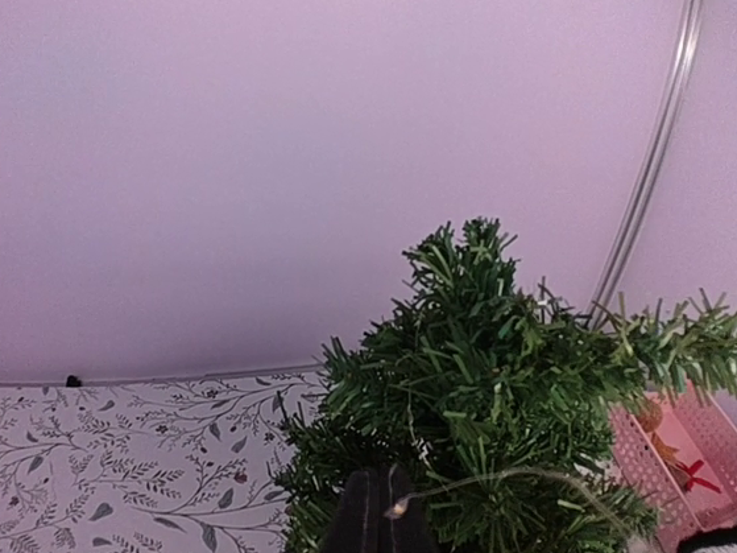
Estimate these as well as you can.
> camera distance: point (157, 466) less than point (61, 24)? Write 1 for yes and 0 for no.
0
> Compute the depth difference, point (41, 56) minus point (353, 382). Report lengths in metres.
about 0.15 meters
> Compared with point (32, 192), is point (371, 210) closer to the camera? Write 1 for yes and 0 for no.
0
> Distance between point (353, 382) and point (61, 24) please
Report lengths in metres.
about 0.47 meters
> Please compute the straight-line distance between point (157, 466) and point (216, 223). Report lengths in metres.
about 0.31 meters
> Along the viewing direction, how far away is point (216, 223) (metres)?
about 0.53 meters
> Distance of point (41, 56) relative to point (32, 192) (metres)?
about 0.16 meters
